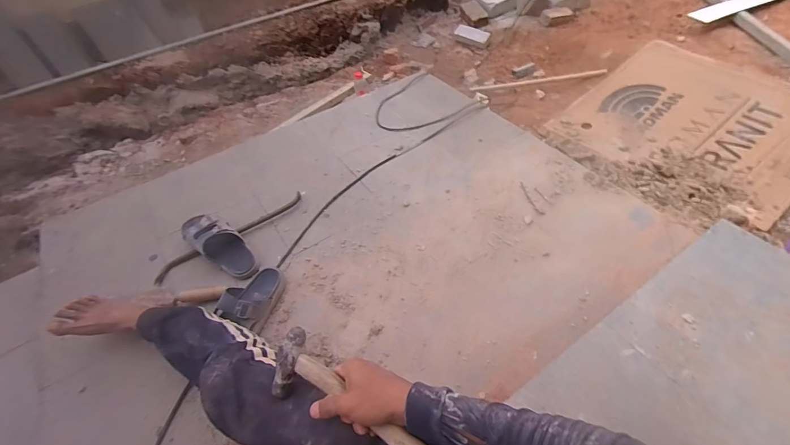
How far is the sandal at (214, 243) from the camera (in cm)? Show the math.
Opposite edges: (188, 219), (256, 270)
Physical span: about 23.2 cm
Span in the image = sqrt((256 - 188)^2 + (270 - 219)^2) = 85 px
Focal length: about 360 px
Distance = focal length * physical span / span in the image = 360 * 23.2 / 85 = 98.3 cm
